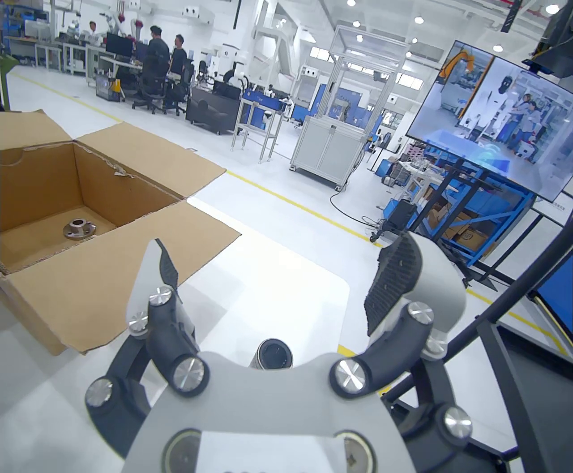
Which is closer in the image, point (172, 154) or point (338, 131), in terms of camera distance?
point (172, 154)

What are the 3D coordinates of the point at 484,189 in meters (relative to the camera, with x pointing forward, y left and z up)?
(2.145, -2.232, 0.420)

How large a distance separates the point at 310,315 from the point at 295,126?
603.6 centimetres

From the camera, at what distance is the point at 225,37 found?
16.751ft

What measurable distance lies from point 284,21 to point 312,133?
4.106 meters

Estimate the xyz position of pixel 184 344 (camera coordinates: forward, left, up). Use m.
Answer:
(0.070, 0.031, -0.038)

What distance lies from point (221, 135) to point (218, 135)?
0.060m

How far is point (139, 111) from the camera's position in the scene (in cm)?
378.5

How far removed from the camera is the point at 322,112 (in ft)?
10.561

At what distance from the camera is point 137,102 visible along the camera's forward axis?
3.754 m

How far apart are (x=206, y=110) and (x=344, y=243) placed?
137.15 inches

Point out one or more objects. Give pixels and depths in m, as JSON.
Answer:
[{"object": "dark cylinder", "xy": [273, 354], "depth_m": 0.289}, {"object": "box", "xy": [68, 286], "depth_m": 0.191}, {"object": "flange", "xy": [79, 229], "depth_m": 0.410}]

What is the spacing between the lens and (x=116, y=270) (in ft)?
0.723

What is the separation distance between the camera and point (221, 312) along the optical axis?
0.391 metres

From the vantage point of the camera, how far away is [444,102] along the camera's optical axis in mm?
1737

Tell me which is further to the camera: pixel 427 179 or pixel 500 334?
pixel 427 179

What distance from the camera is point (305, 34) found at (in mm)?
5085

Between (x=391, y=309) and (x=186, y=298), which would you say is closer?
(x=391, y=309)
